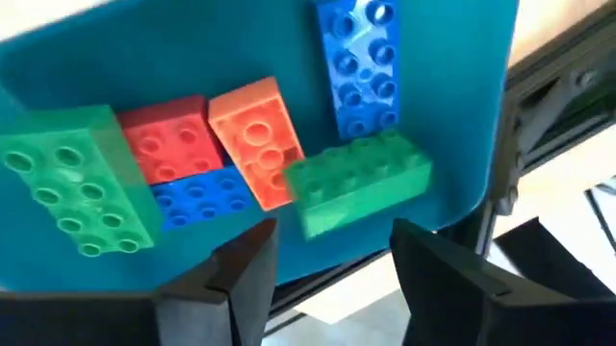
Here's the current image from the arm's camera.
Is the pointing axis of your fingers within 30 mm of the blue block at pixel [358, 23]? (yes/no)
No
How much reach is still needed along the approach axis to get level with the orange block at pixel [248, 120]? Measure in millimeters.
36 mm
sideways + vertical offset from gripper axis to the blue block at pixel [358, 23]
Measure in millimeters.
8 mm to the right and 68 mm up
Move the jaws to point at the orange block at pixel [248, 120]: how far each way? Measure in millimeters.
36 mm to the left and 31 mm up
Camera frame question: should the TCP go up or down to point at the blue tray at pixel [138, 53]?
Up
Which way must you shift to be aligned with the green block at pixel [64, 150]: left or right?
Left
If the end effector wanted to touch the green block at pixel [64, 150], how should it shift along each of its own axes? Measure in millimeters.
100 mm to the left, 24 mm up and 13 mm forward
